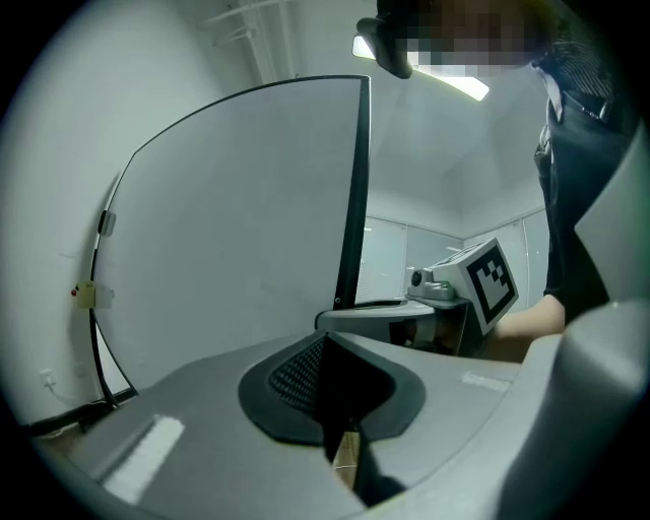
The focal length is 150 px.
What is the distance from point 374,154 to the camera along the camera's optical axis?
247.1 centimetres

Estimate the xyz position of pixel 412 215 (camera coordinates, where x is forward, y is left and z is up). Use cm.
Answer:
(238.5, -148.9, 72.2)

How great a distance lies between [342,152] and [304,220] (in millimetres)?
111

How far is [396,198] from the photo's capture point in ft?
7.966

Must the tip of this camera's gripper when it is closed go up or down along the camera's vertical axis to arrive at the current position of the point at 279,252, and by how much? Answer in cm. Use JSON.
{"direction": "up", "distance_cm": 5.9}

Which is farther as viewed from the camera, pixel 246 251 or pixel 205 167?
pixel 205 167

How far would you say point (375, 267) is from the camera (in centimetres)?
227.0

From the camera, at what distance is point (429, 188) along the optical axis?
2451mm

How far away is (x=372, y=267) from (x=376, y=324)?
2.257 meters

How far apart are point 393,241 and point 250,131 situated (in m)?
2.441

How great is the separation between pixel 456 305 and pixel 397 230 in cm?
253.9

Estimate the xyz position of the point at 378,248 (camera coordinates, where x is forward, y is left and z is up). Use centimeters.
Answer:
(231.2, -81.2, 14.7)

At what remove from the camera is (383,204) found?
2.412 m

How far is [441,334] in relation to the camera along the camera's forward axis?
0.108 meters

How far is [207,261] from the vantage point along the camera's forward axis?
17.4 centimetres

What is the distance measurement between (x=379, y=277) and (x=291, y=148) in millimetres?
2276

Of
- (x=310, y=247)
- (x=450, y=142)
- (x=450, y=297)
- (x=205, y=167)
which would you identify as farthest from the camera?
(x=450, y=142)

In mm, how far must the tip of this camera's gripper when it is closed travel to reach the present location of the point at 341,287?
50

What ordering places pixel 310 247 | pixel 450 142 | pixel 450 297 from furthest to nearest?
pixel 450 142, pixel 310 247, pixel 450 297

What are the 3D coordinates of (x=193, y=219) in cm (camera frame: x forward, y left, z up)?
(19.0, 20.5, 5.9)

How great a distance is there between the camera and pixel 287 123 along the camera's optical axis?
7.90 inches

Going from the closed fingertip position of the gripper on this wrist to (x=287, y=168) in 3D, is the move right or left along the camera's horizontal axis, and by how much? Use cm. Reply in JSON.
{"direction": "left", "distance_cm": 5.9}

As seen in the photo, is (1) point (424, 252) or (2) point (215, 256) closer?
(2) point (215, 256)

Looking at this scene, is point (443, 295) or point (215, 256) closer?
point (443, 295)

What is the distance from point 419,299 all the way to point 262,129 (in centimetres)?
34.2

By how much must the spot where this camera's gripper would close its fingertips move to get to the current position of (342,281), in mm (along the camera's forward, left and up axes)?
(45, -9, 29)

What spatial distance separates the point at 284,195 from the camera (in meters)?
0.176
